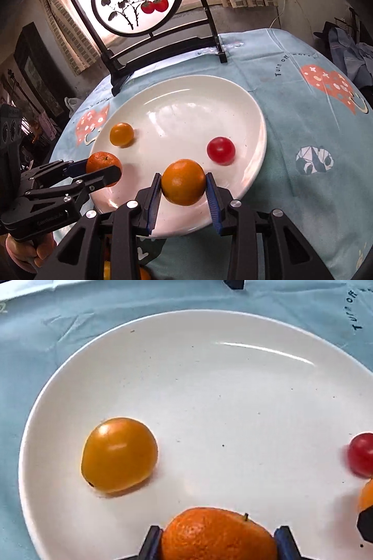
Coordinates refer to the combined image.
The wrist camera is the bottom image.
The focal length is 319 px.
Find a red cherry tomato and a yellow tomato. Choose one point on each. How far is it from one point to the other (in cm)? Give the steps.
Red cherry tomato: at (369, 454), depth ≈ 18.8 cm
Yellow tomato: at (119, 455), depth ≈ 14.9 cm
Gap across the image ≈ 14.5 cm
Depth gap = 18.8 - 14.9 = 3.9 cm
Total distance = √(gap across the image² + depth gap²) = √(14.5² + 3.9²) = 15.0 cm
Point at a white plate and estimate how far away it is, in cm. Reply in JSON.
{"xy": [249, 372], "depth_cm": 24.4}
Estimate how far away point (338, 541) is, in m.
0.173
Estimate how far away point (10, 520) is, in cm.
15.5
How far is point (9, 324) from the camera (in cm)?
25.1
